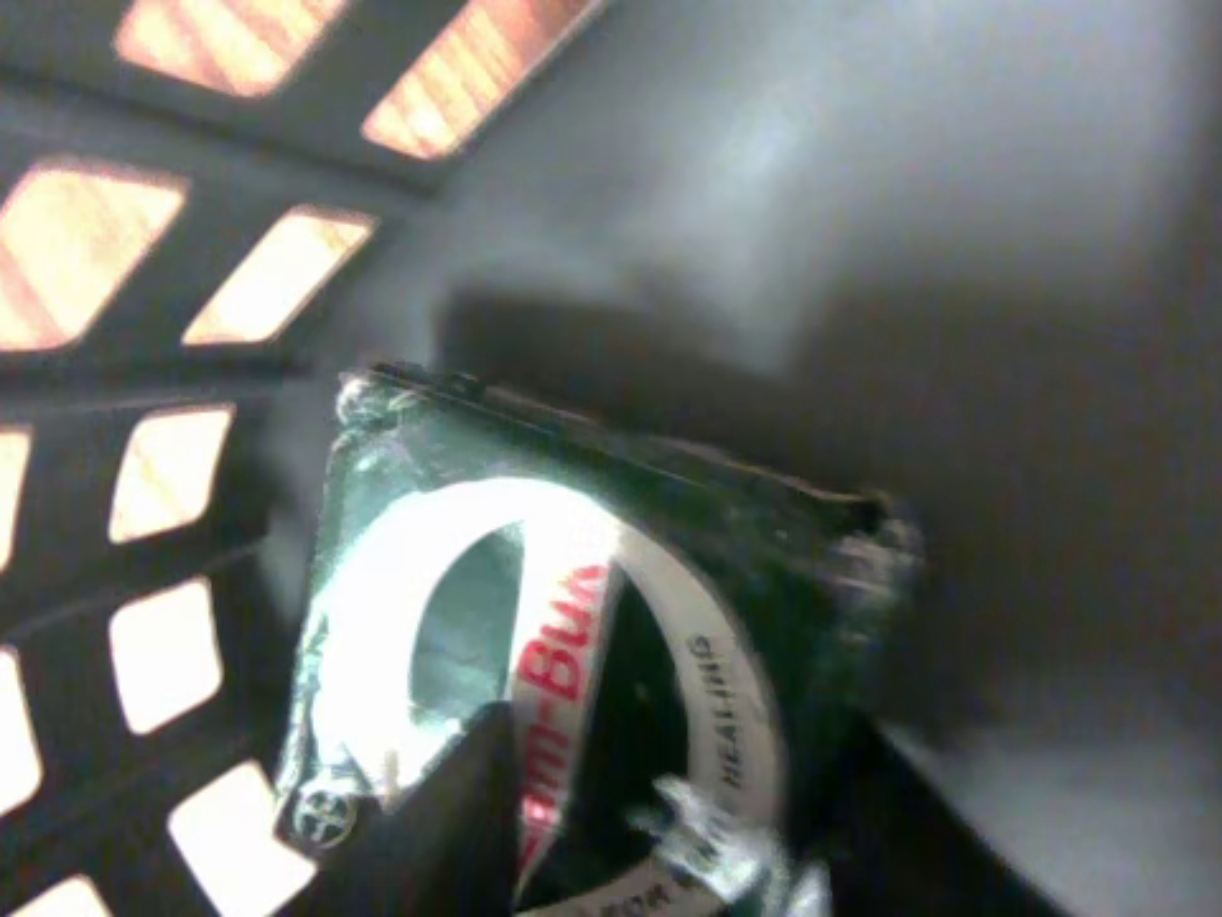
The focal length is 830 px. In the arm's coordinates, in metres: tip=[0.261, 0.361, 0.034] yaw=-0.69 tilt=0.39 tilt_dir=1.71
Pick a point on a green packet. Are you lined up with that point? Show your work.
Green packet: at (579, 571)
Going straight down, the gripper lands at: (646, 753)
Offset right in the image ≈ -0.003 m
Offset up in the image ≈ 0.024 m
Image right, in the arm's axes = (cos(yaw), sin(yaw)) = (cos(-0.69), sin(-0.69)) = (0.771, -0.637)
Image up, in the arm's axes = (-sin(yaw), cos(yaw)) = (0.637, 0.771)
Move = offset right × image right + offset up × image up = -0.003 × (0.771, -0.637) + 0.024 × (0.637, 0.771) = (0.013, 0.020) m
Goal = tip + move = (0.261, 0.361) + (0.013, 0.020) = (0.274, 0.381) m
Length of the move = √(0.013² + 0.020²) = 0.024 m
Lined up (within 0.02 m)? 0.024 ≥ 0.02, so no
